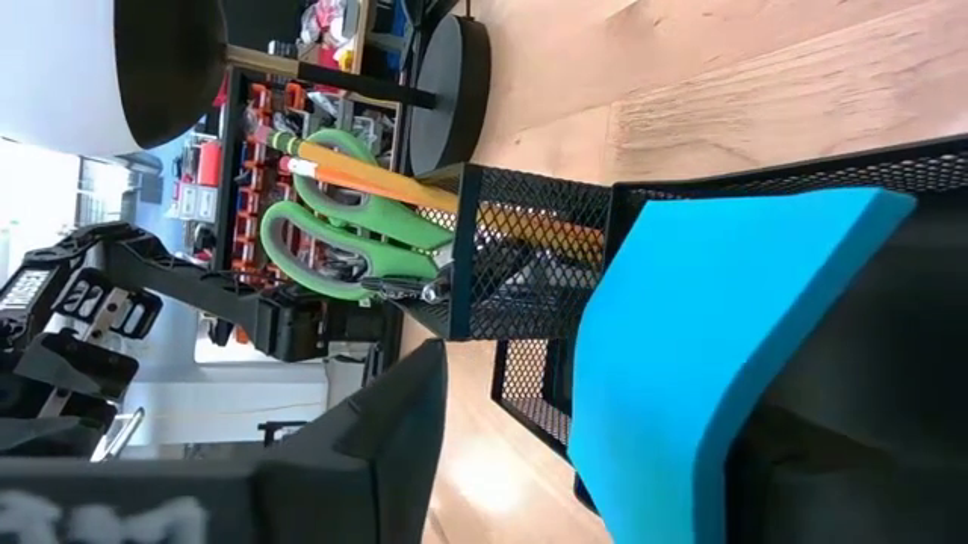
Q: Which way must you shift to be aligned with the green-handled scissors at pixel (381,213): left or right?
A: Left, that's it.
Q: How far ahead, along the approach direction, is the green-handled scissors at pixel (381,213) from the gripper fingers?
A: The green-handled scissors at pixel (381,213): 0.118 m.
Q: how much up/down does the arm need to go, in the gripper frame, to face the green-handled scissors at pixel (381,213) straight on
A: Move 0.005 m up.
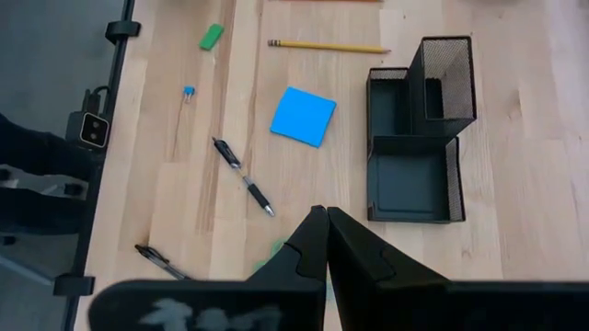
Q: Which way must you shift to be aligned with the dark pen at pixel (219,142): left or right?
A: Left, that's it.
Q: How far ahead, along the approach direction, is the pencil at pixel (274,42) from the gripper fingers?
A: The pencil at pixel (274,42): 0.414 m.
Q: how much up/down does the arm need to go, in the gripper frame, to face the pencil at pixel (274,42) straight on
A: Move 0.076 m up.
